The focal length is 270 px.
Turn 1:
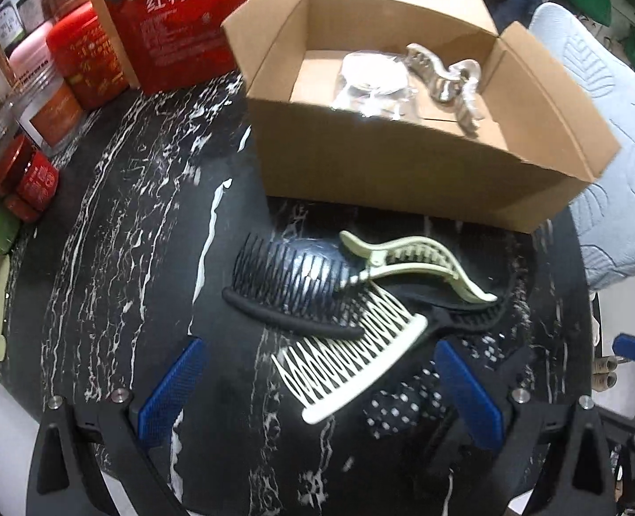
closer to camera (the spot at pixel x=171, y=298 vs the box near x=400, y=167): the box near x=400, y=167
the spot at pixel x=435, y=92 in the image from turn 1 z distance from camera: 23.5 cm
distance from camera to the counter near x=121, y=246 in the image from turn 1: 18.4 cm
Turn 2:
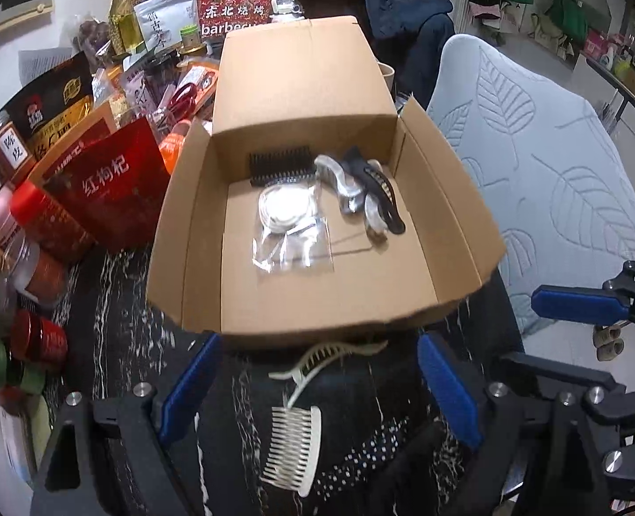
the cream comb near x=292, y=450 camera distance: 21.0 cm
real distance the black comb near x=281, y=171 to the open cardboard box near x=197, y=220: 15.0 cm
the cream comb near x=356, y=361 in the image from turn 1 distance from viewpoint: 15.1 cm
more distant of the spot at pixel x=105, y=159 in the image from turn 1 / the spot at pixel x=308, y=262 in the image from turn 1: the spot at pixel x=105, y=159 in the image from turn 1
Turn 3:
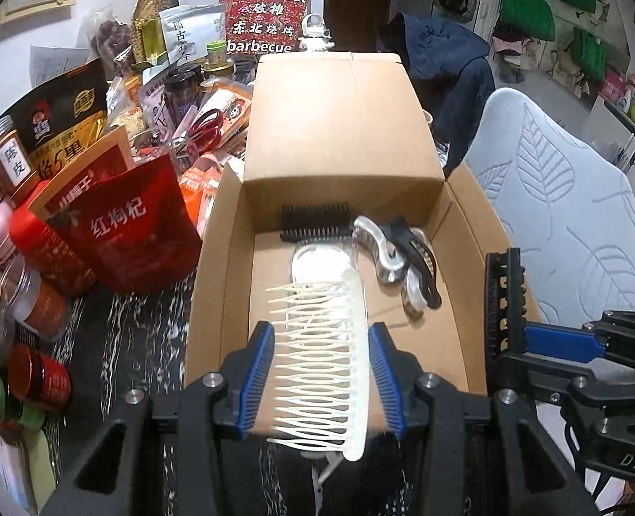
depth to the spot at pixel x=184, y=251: 29.3 cm
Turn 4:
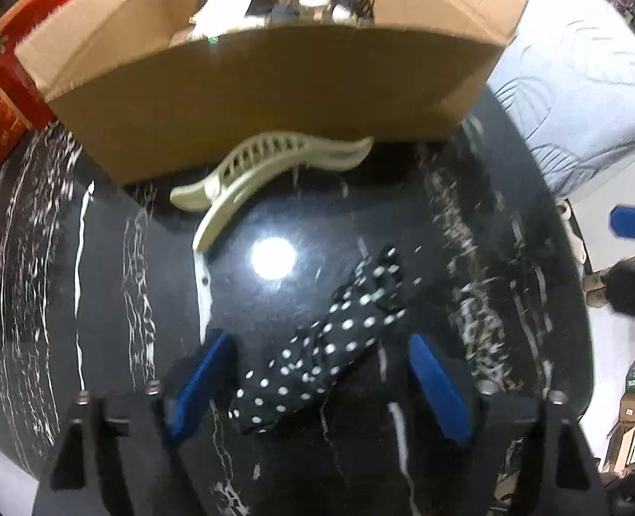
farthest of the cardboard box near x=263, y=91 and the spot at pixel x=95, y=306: the spot at pixel x=95, y=306
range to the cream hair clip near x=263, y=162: 13.9 cm
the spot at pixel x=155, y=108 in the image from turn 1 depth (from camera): 24.6 cm
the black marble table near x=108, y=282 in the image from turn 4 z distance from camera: 13.8 cm
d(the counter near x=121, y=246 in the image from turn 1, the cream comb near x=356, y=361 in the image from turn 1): 20.1 cm
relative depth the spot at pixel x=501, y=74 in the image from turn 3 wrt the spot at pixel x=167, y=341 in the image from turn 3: 89.8 cm
